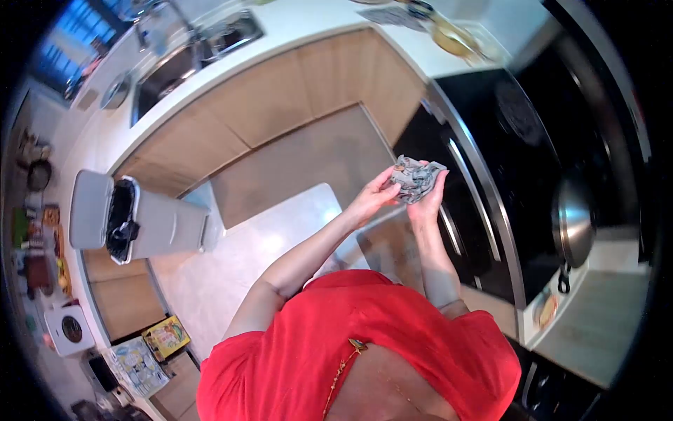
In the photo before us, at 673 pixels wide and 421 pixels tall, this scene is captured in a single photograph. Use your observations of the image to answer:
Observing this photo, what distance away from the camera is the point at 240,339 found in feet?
0.686

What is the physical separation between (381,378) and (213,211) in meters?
1.449

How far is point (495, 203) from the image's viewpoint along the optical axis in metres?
0.518

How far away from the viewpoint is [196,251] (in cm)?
133.6

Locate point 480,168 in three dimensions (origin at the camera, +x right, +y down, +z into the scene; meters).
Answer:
(0.465, -0.134, 0.536)

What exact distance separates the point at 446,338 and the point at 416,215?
0.257 metres

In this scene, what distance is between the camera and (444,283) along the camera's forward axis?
0.365 meters

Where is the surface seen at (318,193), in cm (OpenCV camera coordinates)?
(-6.7, -11.7, 138.0)

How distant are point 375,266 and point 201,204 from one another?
4.049ft

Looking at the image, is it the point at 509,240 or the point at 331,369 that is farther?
the point at 509,240

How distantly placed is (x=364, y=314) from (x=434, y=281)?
21.1 cm

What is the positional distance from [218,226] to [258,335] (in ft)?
4.322

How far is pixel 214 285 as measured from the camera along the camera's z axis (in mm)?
1333

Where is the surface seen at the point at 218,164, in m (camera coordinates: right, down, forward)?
(-0.701, -0.298, 1.210)

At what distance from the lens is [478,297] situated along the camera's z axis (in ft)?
2.331

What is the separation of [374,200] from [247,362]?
318 mm

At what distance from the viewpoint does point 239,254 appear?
129.4cm

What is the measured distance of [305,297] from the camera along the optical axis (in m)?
0.286

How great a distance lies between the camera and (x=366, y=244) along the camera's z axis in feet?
4.162
